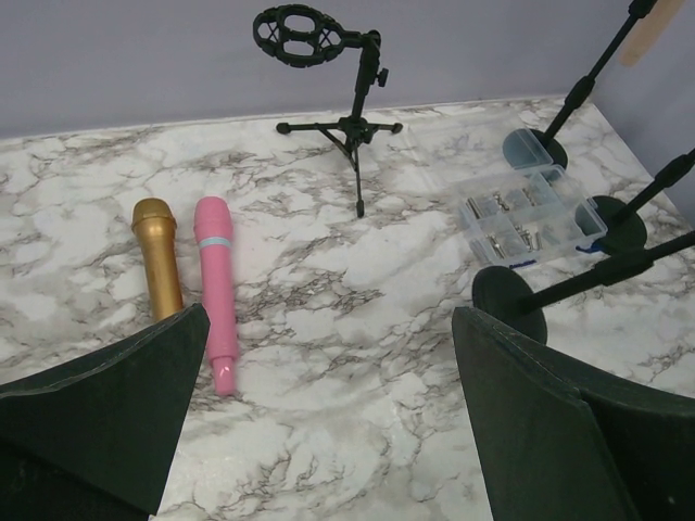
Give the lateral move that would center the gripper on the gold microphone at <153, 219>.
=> 21.8 centimeters to the left
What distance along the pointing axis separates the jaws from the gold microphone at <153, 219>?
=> 26.9 centimeters
